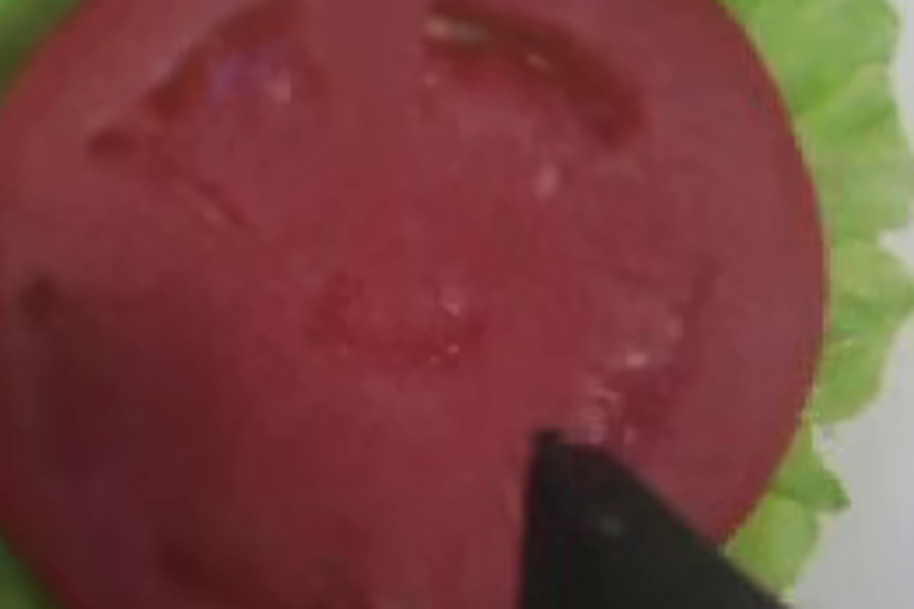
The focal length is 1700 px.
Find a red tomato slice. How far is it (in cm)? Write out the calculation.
Pixel: (386, 180)
Edges: (1, 529), (743, 39)
Size in pixels = √((743 - 1)² + (529 - 39)²) = 889 px
True size ≈ 8.4 cm
Depth = focal length · true size / size in pixels = 1700 · 8.4 / 889 = 16.1 cm
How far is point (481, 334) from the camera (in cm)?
15.9
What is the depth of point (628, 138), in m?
0.159
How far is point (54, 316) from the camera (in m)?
0.157
